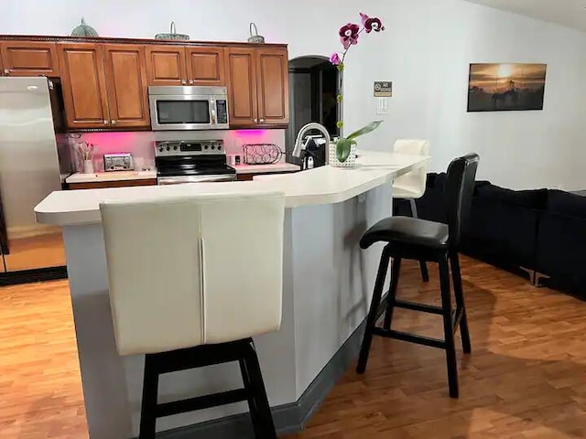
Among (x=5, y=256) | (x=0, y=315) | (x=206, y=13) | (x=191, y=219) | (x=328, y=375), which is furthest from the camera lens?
(x=206, y=13)

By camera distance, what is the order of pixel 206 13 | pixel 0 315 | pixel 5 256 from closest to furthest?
pixel 0 315
pixel 5 256
pixel 206 13

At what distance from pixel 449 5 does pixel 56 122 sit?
4.74 m

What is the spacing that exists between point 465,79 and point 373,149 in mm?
1601

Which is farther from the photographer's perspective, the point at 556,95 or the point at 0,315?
the point at 556,95

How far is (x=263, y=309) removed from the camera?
54.4 inches

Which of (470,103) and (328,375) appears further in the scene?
(470,103)

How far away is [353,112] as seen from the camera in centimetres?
538

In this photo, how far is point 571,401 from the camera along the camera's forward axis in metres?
2.09

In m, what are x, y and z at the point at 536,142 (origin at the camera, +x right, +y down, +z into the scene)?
(3.50, -1.11, 6.34)

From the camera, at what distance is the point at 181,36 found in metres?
4.31

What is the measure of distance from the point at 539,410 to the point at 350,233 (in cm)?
120

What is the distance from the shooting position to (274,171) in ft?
15.3

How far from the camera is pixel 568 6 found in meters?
5.43

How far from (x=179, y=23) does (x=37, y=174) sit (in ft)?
6.85

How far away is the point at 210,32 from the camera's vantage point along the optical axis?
469 centimetres

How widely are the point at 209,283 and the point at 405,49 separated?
16.4ft

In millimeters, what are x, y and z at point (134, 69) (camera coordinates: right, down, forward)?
(-1509, -1422, 4188)

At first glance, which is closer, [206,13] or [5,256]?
[5,256]

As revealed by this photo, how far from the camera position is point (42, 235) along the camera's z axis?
3.94 meters

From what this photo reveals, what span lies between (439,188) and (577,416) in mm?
2778

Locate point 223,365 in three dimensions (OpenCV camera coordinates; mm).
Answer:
(-282, 597, 1801)

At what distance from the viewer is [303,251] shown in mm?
1882
